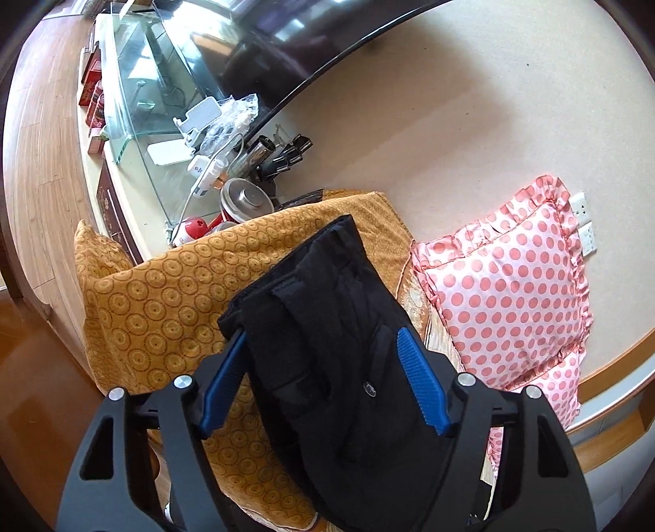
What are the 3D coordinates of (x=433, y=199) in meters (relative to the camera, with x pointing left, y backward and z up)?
(-0.262, -0.564, 0.167)

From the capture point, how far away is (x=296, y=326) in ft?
0.42

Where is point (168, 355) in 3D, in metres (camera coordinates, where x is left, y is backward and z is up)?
(0.075, -0.097, -0.042)

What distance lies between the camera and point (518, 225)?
445 millimetres

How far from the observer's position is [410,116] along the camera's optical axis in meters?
0.51

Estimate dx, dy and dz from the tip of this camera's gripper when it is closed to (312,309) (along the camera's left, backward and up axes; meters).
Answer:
(0.008, -0.011, 0.011)

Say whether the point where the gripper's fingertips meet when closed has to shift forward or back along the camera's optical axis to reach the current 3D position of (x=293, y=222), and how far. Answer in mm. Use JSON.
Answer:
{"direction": "forward", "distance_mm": 90}

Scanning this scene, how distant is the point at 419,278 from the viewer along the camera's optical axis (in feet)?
1.55

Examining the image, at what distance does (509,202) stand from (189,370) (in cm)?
65.4

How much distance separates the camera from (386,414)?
0.536 feet

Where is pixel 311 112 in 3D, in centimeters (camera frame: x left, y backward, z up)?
(4.1, -59.6, 42.4)

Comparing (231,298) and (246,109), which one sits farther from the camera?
(246,109)

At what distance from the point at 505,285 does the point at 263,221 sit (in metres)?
0.51

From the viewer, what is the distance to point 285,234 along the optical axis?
0.673 feet

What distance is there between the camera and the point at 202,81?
51.3 cm

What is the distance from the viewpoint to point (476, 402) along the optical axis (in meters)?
0.06

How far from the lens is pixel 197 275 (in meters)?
0.13

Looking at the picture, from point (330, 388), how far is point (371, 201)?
0.37 metres

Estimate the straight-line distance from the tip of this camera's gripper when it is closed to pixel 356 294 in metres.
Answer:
0.08

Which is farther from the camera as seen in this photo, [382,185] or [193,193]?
[382,185]

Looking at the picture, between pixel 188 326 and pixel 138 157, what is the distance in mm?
512

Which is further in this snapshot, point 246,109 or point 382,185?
point 382,185

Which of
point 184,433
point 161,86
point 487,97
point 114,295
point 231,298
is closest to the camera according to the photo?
point 184,433

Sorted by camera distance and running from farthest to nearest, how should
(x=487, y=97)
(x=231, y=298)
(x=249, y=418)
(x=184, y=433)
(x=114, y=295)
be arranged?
(x=487, y=97) → (x=231, y=298) → (x=249, y=418) → (x=114, y=295) → (x=184, y=433)

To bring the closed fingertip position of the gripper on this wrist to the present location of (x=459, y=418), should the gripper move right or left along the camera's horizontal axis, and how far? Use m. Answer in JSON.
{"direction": "right", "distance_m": 0.039}

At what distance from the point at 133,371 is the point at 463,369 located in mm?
634

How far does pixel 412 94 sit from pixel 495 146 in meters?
0.24
